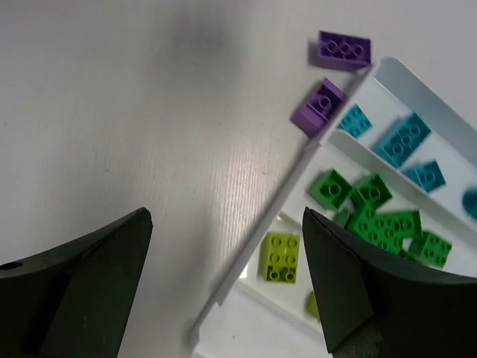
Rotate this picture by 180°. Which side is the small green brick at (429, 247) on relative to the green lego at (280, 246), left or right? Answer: left
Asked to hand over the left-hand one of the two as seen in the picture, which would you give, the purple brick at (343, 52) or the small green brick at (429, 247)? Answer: the purple brick
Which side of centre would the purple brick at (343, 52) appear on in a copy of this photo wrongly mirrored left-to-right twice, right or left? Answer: right
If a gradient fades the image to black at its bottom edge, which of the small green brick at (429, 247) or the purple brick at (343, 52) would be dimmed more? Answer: the small green brick
